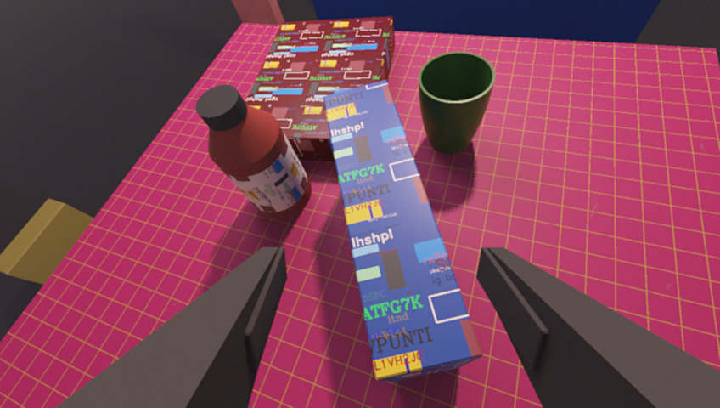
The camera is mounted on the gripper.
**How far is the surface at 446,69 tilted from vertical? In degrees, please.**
2

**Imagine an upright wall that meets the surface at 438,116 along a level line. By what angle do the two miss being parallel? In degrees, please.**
2

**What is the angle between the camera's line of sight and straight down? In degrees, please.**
31

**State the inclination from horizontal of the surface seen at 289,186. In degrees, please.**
90

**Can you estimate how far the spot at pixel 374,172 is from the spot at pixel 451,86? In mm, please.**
154

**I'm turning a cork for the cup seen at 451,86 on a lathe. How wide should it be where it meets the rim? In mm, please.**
54

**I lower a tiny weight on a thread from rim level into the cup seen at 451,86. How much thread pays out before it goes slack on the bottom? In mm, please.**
71

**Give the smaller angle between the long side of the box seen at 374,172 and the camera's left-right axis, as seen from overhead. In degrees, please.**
79

